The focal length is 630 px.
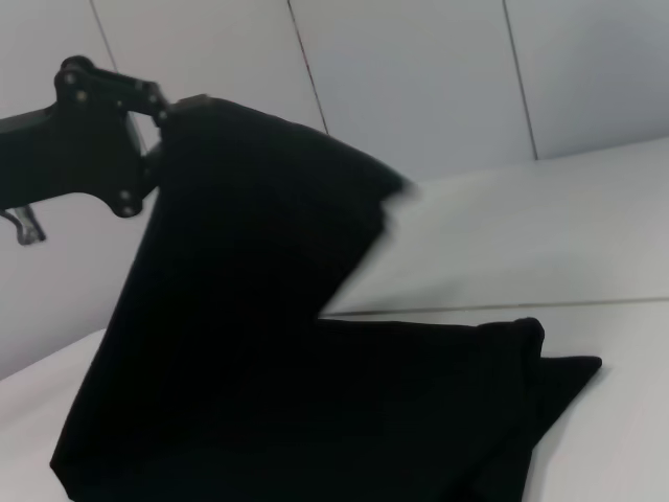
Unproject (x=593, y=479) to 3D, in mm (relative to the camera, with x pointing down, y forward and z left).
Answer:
(100, 282, -111)

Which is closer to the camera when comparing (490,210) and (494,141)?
(490,210)

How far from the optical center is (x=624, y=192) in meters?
0.72

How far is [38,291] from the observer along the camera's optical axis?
2.820 ft

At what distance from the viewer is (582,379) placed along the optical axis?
0.37 m

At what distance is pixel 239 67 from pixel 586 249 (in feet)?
2.49

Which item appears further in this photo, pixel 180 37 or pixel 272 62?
pixel 272 62

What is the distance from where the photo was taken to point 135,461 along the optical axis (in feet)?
1.39

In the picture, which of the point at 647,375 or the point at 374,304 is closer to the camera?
the point at 647,375

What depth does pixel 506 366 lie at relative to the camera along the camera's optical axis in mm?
402

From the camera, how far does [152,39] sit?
1.01m

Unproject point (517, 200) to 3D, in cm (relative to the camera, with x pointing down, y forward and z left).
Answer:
(-7.0, 84.5, -23.6)

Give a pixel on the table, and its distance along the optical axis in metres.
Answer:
(627, 419), 0.316 metres

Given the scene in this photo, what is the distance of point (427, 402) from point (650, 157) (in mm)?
620

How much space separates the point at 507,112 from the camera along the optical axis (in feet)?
3.46

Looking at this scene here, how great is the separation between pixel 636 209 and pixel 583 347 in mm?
304

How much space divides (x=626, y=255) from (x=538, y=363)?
0.19m

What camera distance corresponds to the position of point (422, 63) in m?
1.11

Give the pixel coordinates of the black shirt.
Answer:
[262, 346]
